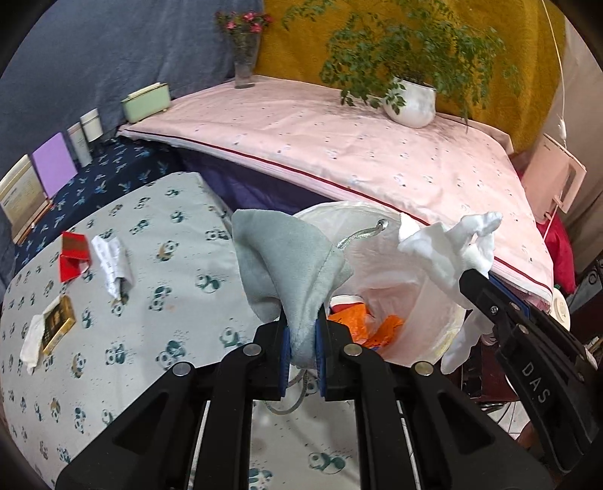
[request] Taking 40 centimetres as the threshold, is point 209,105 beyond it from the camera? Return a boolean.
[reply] True
